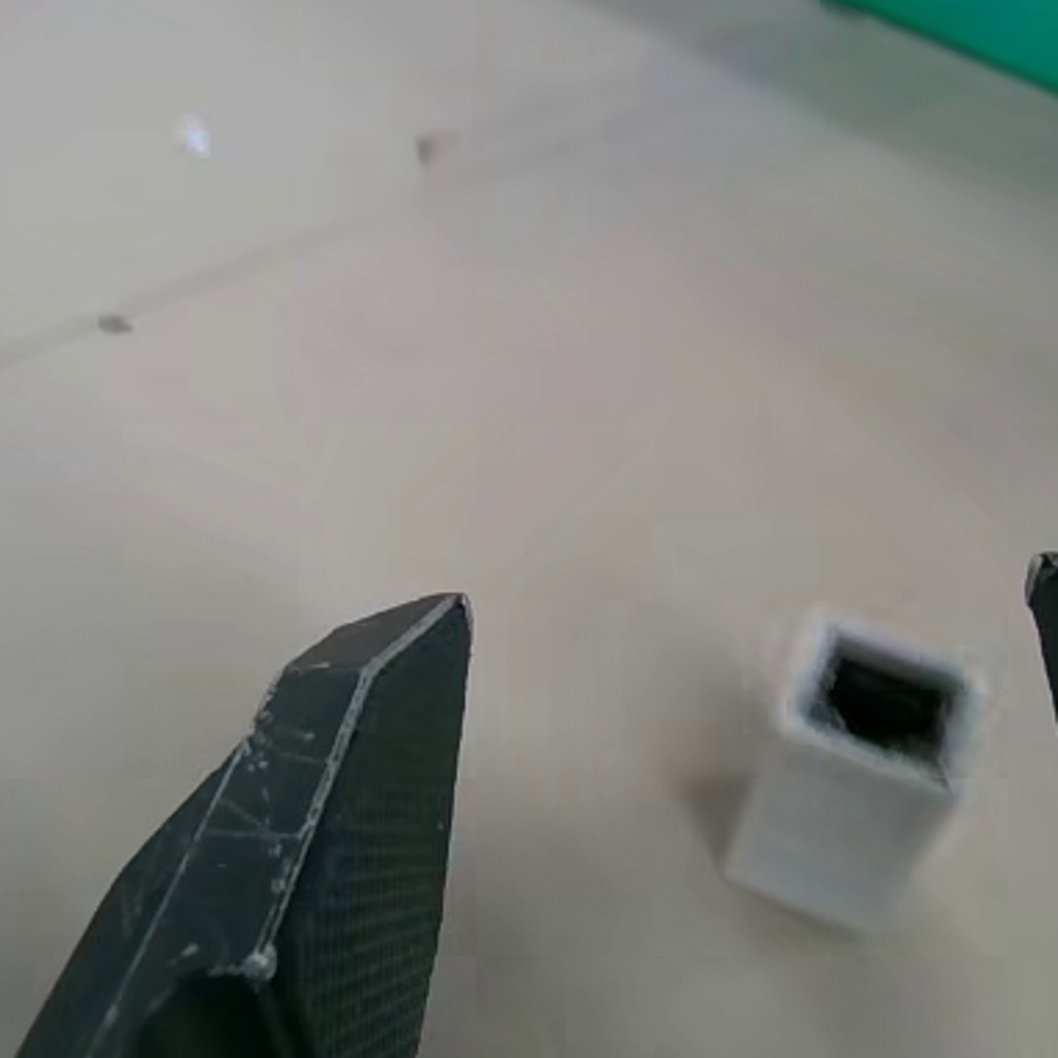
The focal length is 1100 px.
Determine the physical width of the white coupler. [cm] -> Around 1.9 cm
